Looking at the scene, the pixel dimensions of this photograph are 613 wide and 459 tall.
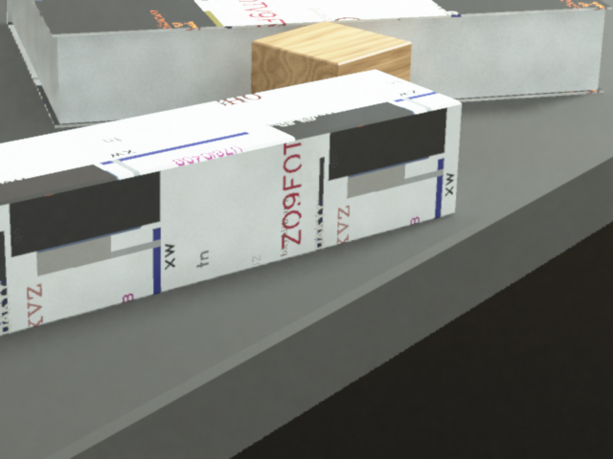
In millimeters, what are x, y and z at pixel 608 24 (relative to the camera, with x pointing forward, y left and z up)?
(755, -136, 93)

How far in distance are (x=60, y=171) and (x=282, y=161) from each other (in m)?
0.066

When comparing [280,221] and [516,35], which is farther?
[516,35]

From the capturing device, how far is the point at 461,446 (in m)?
1.428

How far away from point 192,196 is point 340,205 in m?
0.055

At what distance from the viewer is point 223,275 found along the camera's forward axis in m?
0.480

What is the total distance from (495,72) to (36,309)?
25.9 cm

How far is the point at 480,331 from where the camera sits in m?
1.381

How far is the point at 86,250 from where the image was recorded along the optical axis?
447 mm

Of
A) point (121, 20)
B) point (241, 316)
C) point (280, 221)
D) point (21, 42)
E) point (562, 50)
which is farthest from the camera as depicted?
point (21, 42)

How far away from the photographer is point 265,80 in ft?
1.873

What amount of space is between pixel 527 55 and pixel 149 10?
145mm

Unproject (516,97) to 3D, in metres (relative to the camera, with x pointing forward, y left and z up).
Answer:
(0.647, -0.081, 0.051)

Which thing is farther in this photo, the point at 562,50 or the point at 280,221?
the point at 562,50

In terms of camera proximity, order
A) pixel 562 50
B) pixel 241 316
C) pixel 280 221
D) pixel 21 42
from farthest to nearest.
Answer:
pixel 21 42 → pixel 562 50 → pixel 280 221 → pixel 241 316

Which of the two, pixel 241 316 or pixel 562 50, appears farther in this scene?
pixel 562 50

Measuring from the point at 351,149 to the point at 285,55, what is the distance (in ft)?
0.257

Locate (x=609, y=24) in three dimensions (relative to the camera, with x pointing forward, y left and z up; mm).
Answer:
(755, -137, 93)

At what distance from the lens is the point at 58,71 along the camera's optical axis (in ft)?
1.949

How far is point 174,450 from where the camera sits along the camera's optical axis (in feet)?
1.374

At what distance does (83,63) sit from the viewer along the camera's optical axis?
23.45 inches

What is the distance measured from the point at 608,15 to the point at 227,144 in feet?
1.135

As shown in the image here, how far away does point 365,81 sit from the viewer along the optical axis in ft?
1.748
